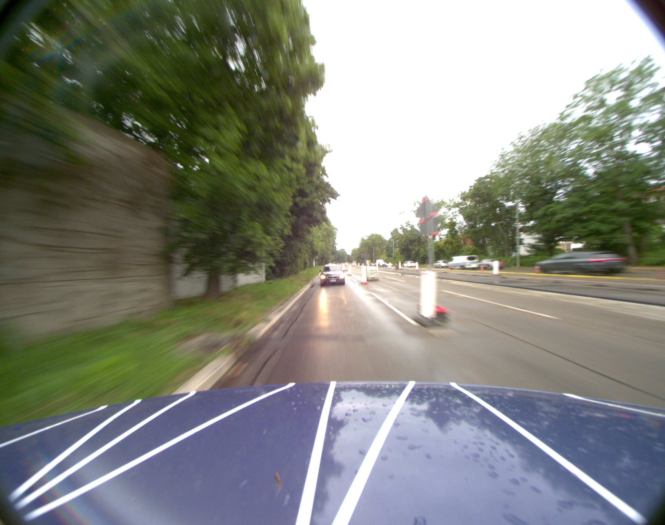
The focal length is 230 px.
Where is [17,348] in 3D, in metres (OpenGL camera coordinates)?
(-4.16, -1.09, -3.07)

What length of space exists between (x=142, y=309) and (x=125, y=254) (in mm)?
1277

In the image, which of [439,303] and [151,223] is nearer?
[151,223]

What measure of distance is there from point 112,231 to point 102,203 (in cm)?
65

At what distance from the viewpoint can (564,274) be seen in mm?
19525

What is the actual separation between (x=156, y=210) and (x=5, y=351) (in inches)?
143

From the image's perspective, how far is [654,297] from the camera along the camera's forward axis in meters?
8.47

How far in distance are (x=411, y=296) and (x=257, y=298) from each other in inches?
277

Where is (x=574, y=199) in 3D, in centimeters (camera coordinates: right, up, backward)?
(2252, 616, -2187)

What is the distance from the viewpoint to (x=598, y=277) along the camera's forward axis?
15.5 meters

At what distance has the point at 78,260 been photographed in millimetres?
4203

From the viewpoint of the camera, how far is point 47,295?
3.89 meters

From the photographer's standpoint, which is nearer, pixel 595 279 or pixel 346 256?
pixel 595 279

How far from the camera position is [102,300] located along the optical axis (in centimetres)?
453

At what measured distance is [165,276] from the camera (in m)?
6.24

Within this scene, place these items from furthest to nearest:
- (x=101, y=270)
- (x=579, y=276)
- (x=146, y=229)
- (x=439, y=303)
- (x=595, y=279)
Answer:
(x=579, y=276), (x=595, y=279), (x=439, y=303), (x=146, y=229), (x=101, y=270)

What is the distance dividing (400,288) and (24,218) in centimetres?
1446

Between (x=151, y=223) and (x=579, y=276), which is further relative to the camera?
(x=579, y=276)

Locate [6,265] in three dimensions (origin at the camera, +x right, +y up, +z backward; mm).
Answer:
(-4987, -10, -3552)

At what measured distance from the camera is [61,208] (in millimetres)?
4028

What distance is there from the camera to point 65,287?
13.3 feet

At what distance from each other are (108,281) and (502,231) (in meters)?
40.5

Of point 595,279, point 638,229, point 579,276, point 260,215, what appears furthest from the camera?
point 638,229
